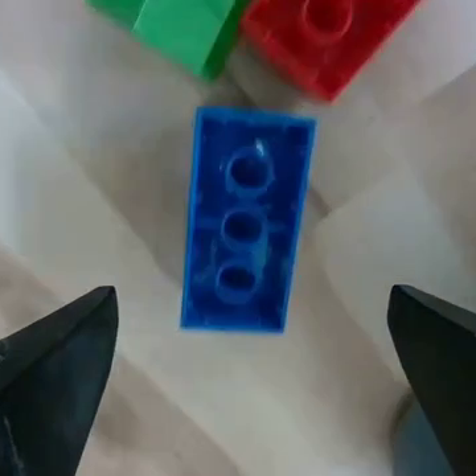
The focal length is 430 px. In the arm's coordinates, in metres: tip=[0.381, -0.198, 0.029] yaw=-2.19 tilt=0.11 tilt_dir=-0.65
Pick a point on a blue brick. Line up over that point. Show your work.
Blue brick: at (246, 220)
Going straight down, the gripper lands at: (257, 283)
Gap right in the picture ~ -0.003 m
Gap up in the picture ~ 0.018 m
Picture right, in the arm's axes = (cos(yaw), sin(yaw)) = (cos(-2.19), sin(-2.19)) = (-0.580, -0.814)
Picture up, in the arm's axes = (-sin(yaw), cos(yaw)) = (0.814, -0.580)
Move = gap right * picture right + gap up * picture up = -0.003 * (-0.580, -0.814) + 0.018 * (0.814, -0.580) = (0.016, -0.008) m
New position = tip + move = (0.381, -0.198) + (0.016, -0.008) = (0.397, -0.206) m
Distance to move = sqrt(0.016**2 + (-0.008)**2) = 0.018 m
Lined up to begin with (within 0.02 m)? 0.018 < 0.02, so yes
